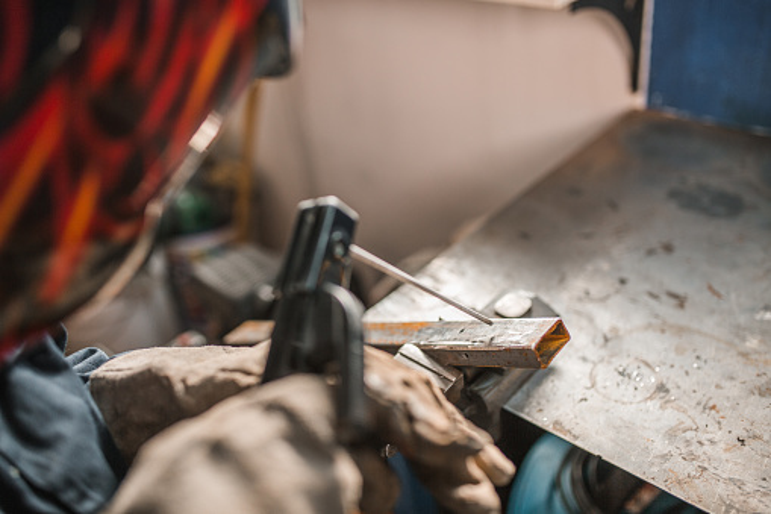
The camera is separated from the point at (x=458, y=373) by 32.1 inches.
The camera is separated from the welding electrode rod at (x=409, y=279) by 32.0 inches.
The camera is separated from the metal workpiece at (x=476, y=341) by 31.6 inches.
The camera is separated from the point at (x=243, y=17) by 27.6 inches.
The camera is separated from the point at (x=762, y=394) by 32.7 inches.
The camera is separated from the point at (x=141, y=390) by 28.3 inches.
